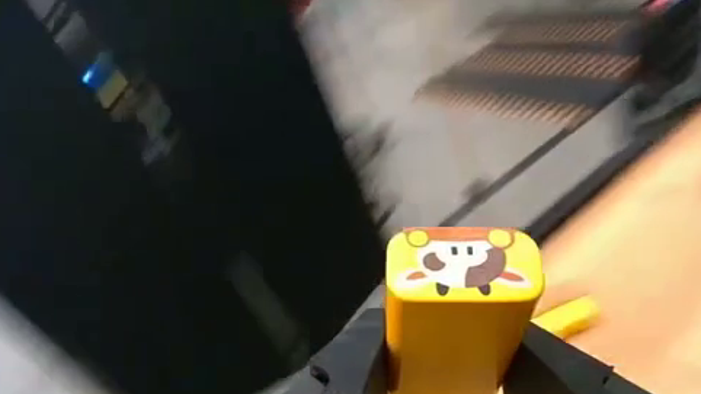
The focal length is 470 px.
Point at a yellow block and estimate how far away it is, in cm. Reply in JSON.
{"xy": [450, 356], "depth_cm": 8.8}
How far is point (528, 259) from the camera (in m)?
0.080
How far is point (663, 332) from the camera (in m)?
0.377
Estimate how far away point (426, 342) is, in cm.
8.4
